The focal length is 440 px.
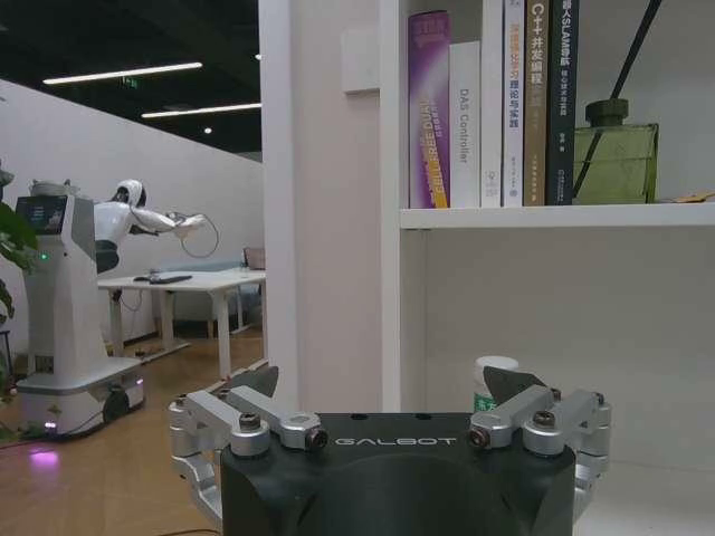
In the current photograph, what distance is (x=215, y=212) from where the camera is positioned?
4977 millimetres

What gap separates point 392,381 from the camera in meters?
0.426

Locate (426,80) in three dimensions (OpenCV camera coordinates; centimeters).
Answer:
(7.2, -20.0, 45.0)

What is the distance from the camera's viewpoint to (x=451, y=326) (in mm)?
647

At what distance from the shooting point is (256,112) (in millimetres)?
6085

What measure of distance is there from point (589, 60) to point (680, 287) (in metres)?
0.320

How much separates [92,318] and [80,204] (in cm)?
60.5

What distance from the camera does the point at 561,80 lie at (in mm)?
413

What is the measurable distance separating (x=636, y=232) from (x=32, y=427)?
8.896 feet

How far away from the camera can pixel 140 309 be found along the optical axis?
3.879m

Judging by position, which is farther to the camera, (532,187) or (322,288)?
(322,288)

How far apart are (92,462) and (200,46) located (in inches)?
201.19

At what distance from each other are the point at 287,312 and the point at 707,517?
59.3 cm

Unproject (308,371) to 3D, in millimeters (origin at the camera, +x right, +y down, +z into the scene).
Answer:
(-79, 159, 718)

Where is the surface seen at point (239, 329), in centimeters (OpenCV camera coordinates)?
(-120.9, 57.5, 451.6)

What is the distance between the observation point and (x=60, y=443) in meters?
2.191

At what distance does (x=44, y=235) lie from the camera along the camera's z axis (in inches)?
84.75

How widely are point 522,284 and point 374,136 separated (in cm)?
30.4

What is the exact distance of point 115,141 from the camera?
3791 mm

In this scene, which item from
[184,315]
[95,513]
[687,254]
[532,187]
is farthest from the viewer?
[184,315]

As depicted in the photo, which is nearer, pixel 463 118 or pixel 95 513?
pixel 463 118

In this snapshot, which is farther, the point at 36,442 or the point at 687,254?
the point at 36,442

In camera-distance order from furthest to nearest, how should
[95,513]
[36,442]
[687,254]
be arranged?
[36,442]
[95,513]
[687,254]
